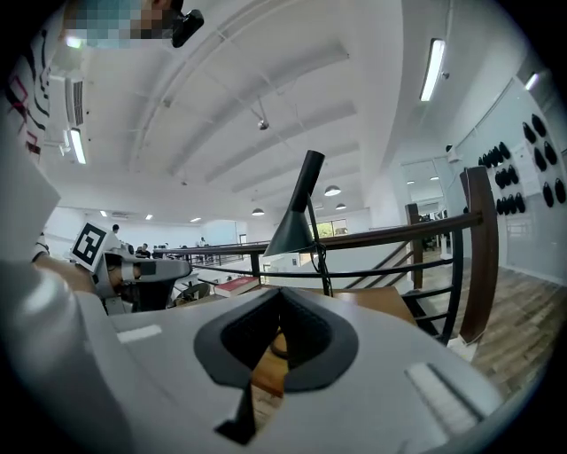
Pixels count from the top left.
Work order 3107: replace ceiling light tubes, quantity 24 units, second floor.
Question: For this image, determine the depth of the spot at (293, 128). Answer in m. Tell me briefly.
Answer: The depth is 3.36 meters.

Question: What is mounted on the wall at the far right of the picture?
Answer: Rows of dark, rounded objects

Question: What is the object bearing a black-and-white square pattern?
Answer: It is a fiducial marker, a printed tag of the kind used for visual tracking.

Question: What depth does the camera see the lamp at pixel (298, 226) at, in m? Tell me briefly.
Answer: Depth: 0.36 meters.

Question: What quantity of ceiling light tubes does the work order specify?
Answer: The work order specifies 24 units.

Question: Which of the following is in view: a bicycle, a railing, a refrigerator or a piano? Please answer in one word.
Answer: Railing

